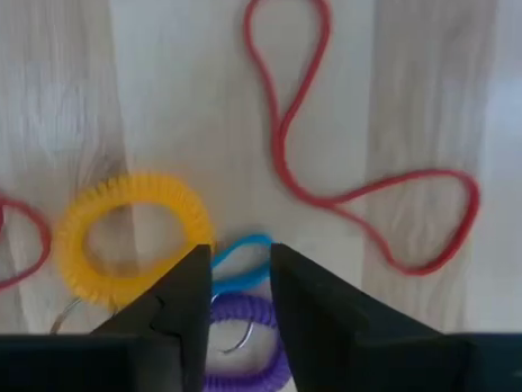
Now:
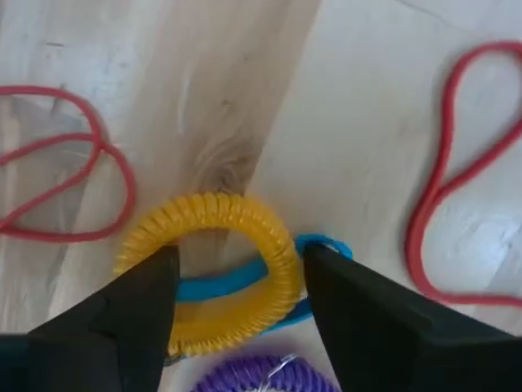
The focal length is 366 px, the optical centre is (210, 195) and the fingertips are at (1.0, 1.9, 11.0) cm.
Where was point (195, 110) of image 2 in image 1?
[57, 146]
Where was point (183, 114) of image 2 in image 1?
[51, 154]
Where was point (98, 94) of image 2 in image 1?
out of view
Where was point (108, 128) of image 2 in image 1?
[2, 187]
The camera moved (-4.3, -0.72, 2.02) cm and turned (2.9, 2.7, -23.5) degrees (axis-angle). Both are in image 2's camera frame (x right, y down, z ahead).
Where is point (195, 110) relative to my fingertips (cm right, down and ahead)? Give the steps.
Same point in image 1: (57, 146)
Lens distortion: small
Without the rotation = (57, 146) rotated by (-2.9, -2.7, 23.5) degrees = (67, 103)
Parallax in x = 67 - 195 = -128 px
Pixels from centre = 67 - 210 = -143 px
Depth = (focal length · move right - pixels from centre · move ahead) / parallax = (366 · (-4.3) - (-143) · 2.02) / (-128) = (-1573.8 - (-288.86)) / (-128) = -1284.94 / (-128) = 10.0 cm
Right of the camera = (x - centre x) · depth / focal length = (195 - 210) · 10.0 / 366 = -0.4 cm
Down from the camera = (y - centre y) · depth / focal length = (110 - 195) · 10.0 / 366 = -2.3 cm
From the fingertips = (right, down, depth) - fingertips = (-0.4, -2.3, 10.0) - (1.0, 1.9, 11.0) = (-1.4, -4.2, -1.0) cm
Would closing now pinch that exact spot? no
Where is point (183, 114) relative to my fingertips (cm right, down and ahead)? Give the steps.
Same point in image 1: (51, 154)
Lens distortion: small
Without the rotation = (51, 154) rotated by (-2.9, -2.7, 23.5) degrees = (58, 107)
Parallax in x = 58 - 183 = -125 px
Pixels from centre = 58 - 210 = -152 px
Depth = (focal length · move right - pixels from centre · move ahead) / parallax = (366 · (-4.3) - (-152) · 2.02) / (-125) = (-1573.8 - (-307.04)) / (-125) = -1266.76 / (-125) = 10.1 cm
Right of the camera = (x - centre x) · depth / focal length = (183 - 210) · 10.1 / 366 = -0.7 cm
Down from the camera = (y - centre y) · depth / focal length = (114 - 195) · 10.1 / 366 = -2.2 cm
From the fingertips = (right, down, depth) - fingertips = (-0.7, -2.2, 10.1) - (1.0, 1.9, 11.0) = (-1.7, -4.1, -0.9) cm
Would closing now pinch that exact spot? no
